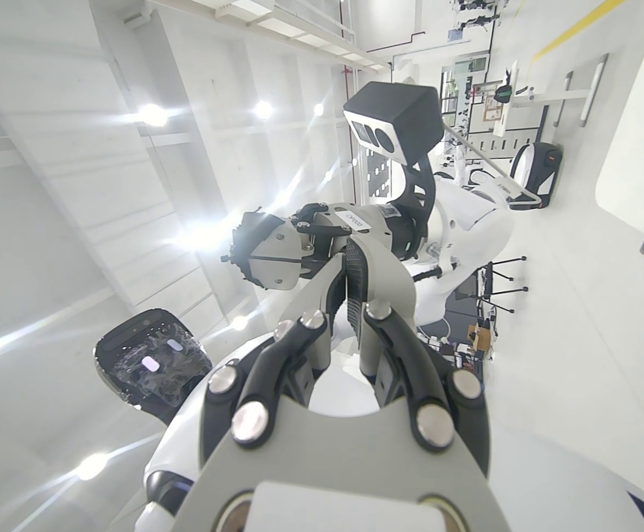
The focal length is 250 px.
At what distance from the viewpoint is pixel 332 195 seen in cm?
674.8

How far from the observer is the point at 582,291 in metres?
1.563

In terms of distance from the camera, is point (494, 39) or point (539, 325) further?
point (494, 39)

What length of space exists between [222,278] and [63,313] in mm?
1969

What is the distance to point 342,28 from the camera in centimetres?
544.4

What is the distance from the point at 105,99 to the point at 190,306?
2.769 m

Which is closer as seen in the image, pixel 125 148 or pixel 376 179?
pixel 125 148

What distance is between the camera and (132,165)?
303.4cm

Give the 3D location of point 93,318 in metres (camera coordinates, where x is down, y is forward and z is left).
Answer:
(0.625, 3.337, 2.782)

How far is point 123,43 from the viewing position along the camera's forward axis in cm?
301.9

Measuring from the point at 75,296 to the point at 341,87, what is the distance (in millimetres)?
7036

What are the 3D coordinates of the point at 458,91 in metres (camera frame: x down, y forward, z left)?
(-4.365, 5.473, -3.424)

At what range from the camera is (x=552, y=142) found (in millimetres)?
2191

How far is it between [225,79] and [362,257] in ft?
16.815

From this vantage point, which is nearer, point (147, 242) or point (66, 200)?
point (66, 200)

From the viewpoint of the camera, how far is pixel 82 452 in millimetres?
3406

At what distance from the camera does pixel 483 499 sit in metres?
0.053

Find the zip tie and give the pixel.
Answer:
(281, 259)
